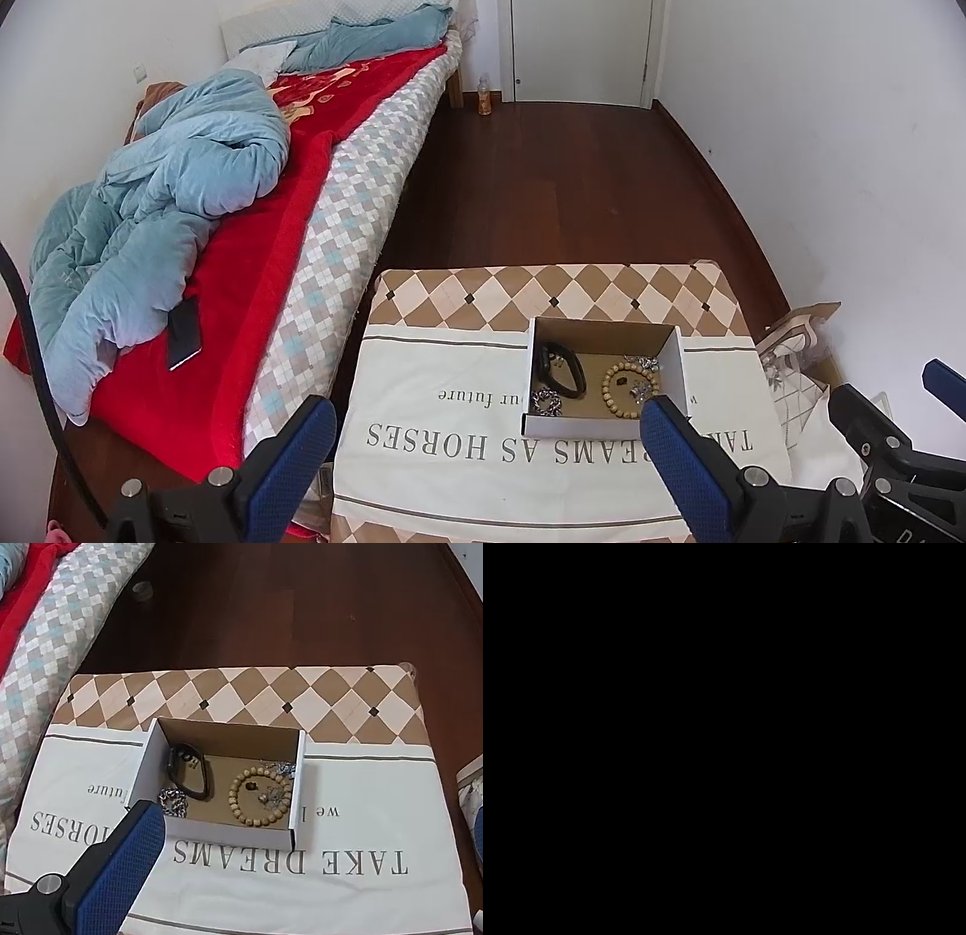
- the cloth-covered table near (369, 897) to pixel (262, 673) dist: 0.352 m.
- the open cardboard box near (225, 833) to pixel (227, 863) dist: 0.048 m.
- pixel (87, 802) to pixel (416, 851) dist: 0.418 m.
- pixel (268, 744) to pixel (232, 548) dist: 1.537 m.
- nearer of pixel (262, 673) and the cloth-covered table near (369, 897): The cloth-covered table near (369, 897).
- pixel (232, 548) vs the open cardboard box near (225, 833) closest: The open cardboard box near (225, 833).
